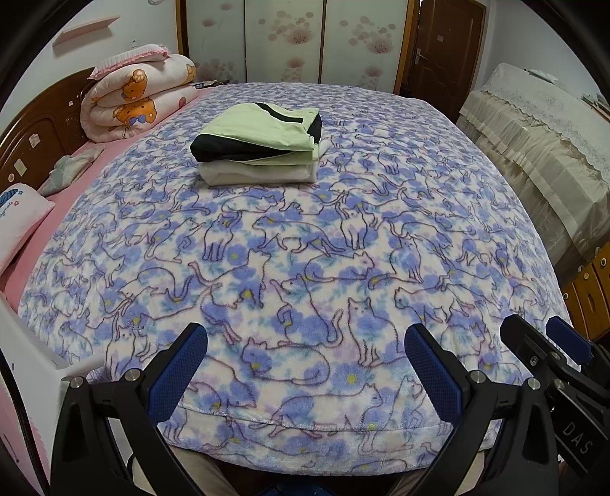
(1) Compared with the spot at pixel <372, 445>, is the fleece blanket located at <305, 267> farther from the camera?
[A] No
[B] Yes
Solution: B
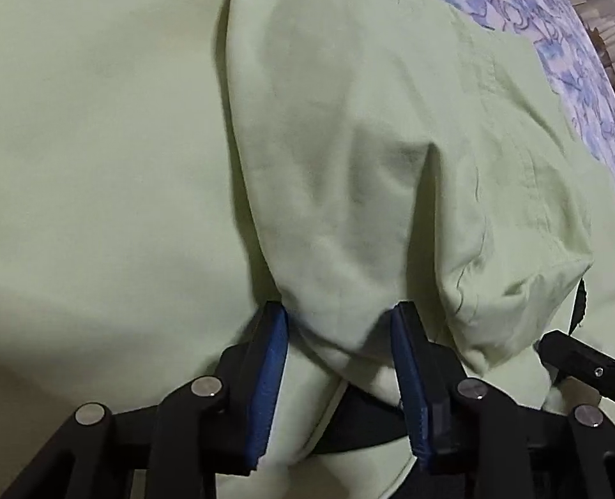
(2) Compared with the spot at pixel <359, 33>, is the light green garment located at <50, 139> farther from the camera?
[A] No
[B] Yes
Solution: A
